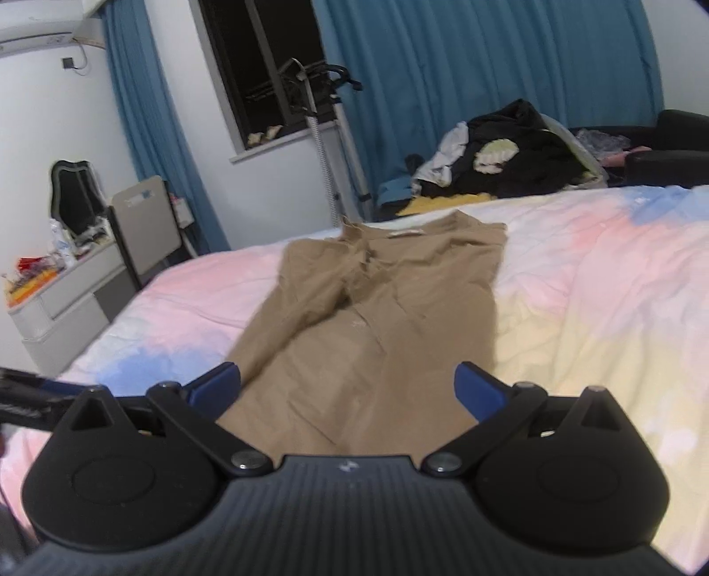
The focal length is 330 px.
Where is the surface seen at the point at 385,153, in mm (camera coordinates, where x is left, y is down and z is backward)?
(-180, -620, -1453)

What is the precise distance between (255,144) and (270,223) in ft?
1.541

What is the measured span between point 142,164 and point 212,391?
2174 mm

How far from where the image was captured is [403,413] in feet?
0.772

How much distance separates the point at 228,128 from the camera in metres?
1.643

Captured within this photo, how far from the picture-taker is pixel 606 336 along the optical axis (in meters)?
0.241

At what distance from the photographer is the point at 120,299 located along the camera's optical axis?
1.262 meters

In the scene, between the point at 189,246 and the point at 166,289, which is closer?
the point at 166,289

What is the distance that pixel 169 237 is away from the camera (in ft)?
4.275

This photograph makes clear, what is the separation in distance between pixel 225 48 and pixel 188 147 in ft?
2.146

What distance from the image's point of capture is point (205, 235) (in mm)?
1883

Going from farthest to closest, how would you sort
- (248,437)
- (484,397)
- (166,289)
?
1. (166,289)
2. (248,437)
3. (484,397)

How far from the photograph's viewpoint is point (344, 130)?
3.805ft

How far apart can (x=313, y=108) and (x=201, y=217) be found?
105.8 cm

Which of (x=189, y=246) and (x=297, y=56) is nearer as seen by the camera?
(x=297, y=56)

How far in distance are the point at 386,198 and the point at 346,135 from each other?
31.6 cm

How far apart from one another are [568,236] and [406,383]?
0.332 metres

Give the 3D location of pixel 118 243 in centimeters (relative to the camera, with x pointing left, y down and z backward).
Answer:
(86.0, -16.3, -102.7)

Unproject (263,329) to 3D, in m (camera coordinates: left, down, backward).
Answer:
(0.105, 0.054, -0.407)

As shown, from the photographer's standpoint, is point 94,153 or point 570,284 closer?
point 570,284

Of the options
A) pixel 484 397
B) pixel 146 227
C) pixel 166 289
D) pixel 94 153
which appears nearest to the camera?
pixel 484 397

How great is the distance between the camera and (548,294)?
32.5 cm

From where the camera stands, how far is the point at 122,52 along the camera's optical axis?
1.326 metres
